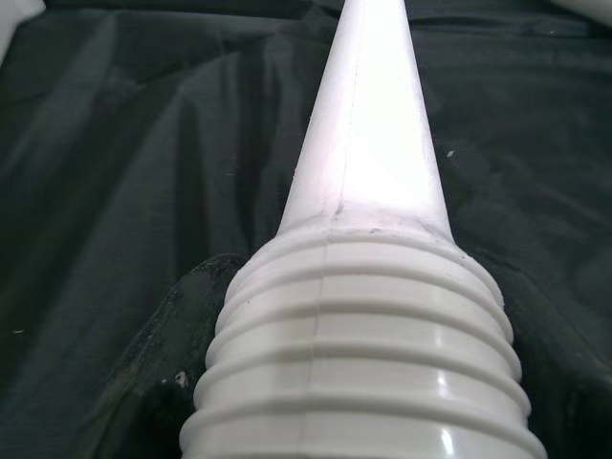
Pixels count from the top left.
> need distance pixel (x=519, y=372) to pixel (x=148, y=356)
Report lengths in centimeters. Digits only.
5.8
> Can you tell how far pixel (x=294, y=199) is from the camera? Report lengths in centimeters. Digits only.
8.8
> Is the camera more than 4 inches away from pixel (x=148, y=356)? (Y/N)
N.
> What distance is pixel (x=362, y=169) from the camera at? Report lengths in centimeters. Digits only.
8.1
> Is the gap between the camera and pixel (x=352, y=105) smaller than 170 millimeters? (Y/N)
Y.
